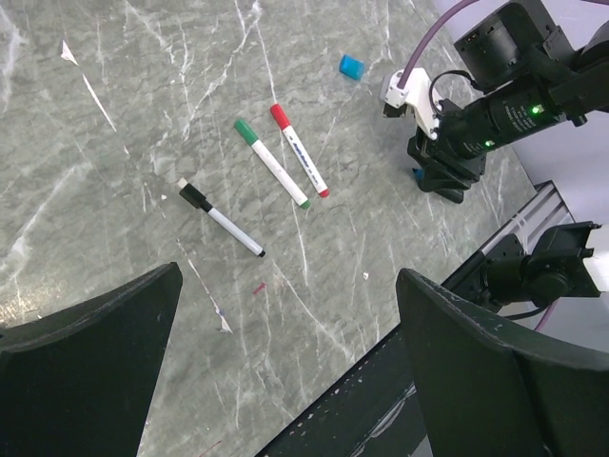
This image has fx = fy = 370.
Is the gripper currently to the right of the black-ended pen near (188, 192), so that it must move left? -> yes
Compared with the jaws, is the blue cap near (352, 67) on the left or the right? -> right
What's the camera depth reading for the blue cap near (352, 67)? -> 20.0 inches
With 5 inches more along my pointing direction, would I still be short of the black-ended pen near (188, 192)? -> yes
